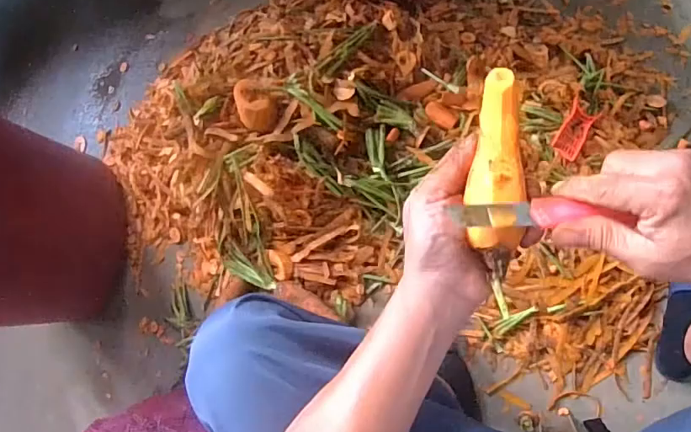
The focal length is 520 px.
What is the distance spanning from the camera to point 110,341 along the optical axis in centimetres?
103.7

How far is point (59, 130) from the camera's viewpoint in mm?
1208

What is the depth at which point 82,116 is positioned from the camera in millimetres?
1180

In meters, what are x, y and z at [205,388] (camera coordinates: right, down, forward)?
(-0.128, 0.144, 0.421)

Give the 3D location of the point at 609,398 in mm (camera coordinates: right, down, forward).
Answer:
(407, 302, 718)

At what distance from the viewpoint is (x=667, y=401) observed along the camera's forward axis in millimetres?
695

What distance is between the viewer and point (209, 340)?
42.9cm

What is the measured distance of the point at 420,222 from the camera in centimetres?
35.5

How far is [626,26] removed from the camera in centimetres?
79.5

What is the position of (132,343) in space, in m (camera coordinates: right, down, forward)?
(-0.470, 0.260, 1.018)

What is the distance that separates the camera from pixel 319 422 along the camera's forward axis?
354 mm

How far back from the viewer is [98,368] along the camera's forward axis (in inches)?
40.94
